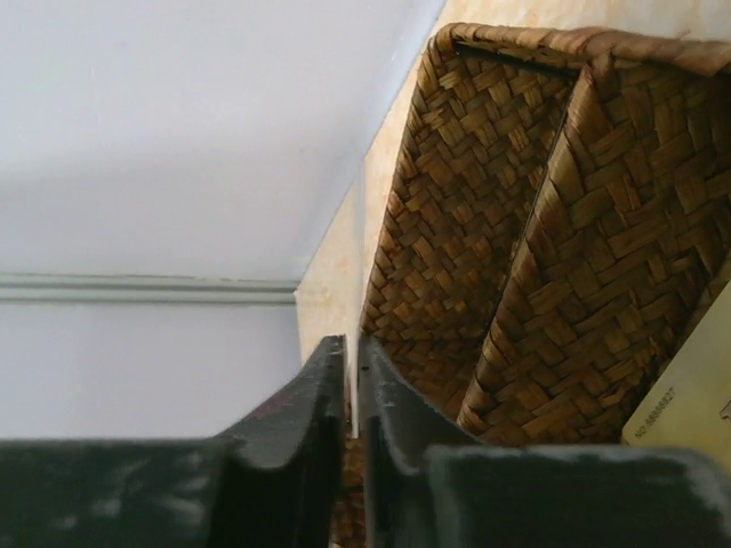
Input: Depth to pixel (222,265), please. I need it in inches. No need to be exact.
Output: Roughly 26 inches from the viewpoint.
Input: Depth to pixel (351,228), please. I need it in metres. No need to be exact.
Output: Roughly 0.50 metres from the viewpoint.
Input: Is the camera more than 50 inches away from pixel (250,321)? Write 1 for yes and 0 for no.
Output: 0
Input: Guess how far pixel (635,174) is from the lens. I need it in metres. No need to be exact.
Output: I'd say 0.13 metres.
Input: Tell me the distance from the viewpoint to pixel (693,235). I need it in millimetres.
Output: About 148 millimetres.
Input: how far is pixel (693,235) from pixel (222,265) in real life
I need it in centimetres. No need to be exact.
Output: Straight line: 59 centimetres.
